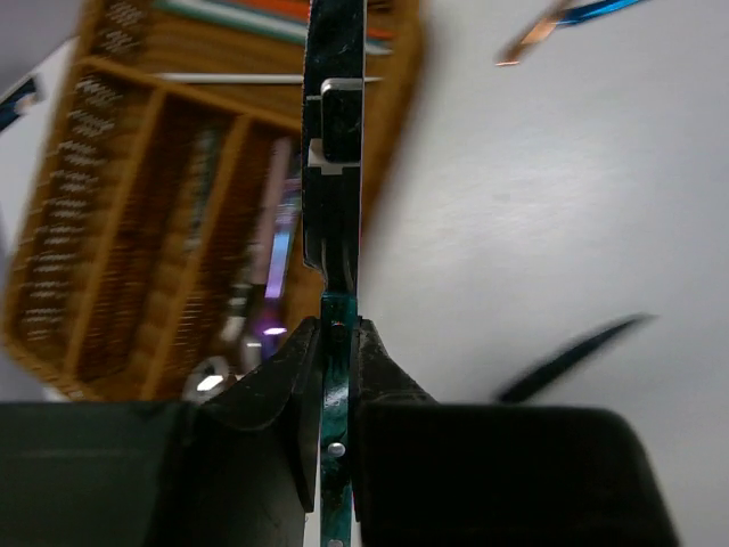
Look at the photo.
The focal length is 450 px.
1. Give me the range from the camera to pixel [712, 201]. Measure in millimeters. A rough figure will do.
270 mm.
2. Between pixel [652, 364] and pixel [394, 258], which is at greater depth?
Pixel [394, 258].
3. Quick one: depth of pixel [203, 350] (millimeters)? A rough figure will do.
380 mm.
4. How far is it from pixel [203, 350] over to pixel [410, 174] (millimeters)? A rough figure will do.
225 mm.
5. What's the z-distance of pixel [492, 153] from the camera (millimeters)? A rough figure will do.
316 mm.
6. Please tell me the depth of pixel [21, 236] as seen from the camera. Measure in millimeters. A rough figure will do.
398 mm.
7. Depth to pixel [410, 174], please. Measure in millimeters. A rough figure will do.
337 mm.
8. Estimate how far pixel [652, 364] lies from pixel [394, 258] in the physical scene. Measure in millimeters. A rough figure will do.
183 mm.
